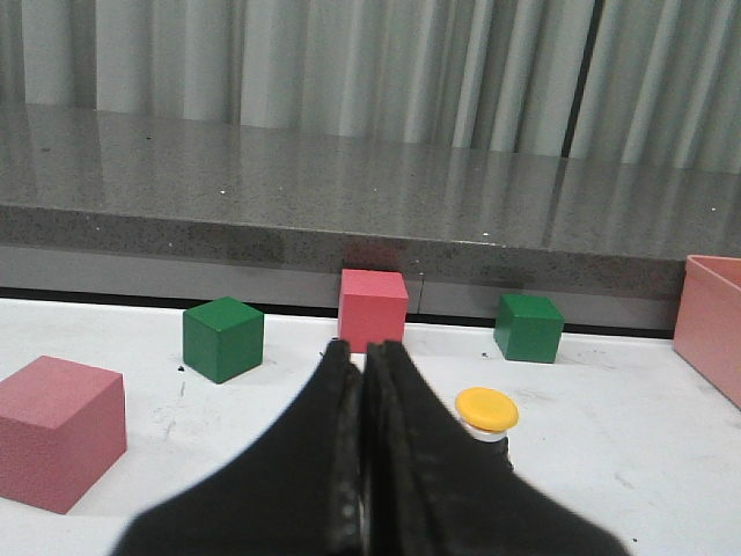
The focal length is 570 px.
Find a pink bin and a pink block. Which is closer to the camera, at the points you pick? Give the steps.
Pink bin: at (709, 321), depth ≈ 54.6 cm
Pink block: at (63, 422), depth ≈ 31.2 cm
Depths: 31.2 < 54.6
Closer to the camera: pink block
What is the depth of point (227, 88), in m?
1.15
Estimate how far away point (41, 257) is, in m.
0.56
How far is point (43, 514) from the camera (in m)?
0.32
